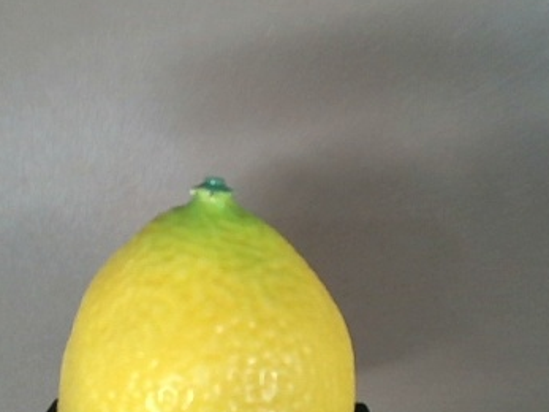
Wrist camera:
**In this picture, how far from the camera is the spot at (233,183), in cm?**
Depth: 21.9 cm.

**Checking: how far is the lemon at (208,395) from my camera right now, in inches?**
Close to 4.3 in.

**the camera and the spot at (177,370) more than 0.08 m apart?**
Yes.

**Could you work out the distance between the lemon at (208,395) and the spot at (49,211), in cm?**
Just about 13.3 cm.

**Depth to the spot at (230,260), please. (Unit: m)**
Close to 0.120 m.

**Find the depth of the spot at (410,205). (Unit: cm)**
About 22.4 cm from the camera.

